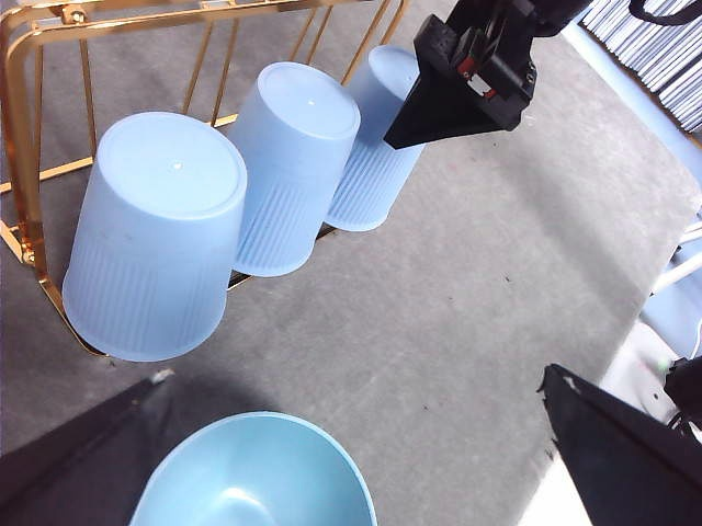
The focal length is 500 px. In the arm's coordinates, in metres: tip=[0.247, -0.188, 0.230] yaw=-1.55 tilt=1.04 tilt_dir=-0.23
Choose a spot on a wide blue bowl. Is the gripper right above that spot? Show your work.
Wide blue bowl: pixel (252, 468)
Going straight down, the gripper lands at: (218, 523)
Offset right in the image ~ 0.012 m
Offset up in the image ~ 0.025 m
Image right, in the arm's axes = (cos(yaw), sin(yaw)) = (cos(-1.55), sin(-1.55)) = (0.021, -1.000)
Image up, in the arm's axes = (-sin(yaw), cos(yaw)) = (1.000, 0.021)
Move = offset right * image right + offset up * image up = 0.012 * (0.021, -1.000) + 0.025 * (1.000, 0.021) = (0.025, -0.011) m
Target = tip + move = (0.247, -0.188) + (0.025, -0.011) = (0.272, -0.199) m
Distance to move = sqrt(0.025**2 + (-0.011)**2) = 0.027 m
Lined up (within 0.02 m)? 0.027 >= 0.02, so no
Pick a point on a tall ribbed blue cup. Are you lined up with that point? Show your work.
Tall ribbed blue cup: pixel (376, 172)
Going straight down, the gripper lands at: (218, 523)
Offset right in the image ~ 0.054 m
Offset up in the image ~ 0.195 m
Image right, in the arm's axes = (cos(yaw), sin(yaw)) = (cos(-1.55), sin(-1.55)) = (0.021, -1.000)
Image up, in the arm's axes = (-sin(yaw), cos(yaw)) = (1.000, 0.021)
Move = offset right * image right + offset up * image up = 0.054 * (0.021, -1.000) + 0.195 * (1.000, 0.021) = (0.196, -0.050) m
Target = tip + move = (0.247, -0.188) + (0.196, -0.050) = (0.443, -0.238) m
Distance to move = sqrt(0.196**2 + (-0.050)**2) = 0.202 m
Lined up (within 0.02 m)? 0.202 >= 0.02, so no
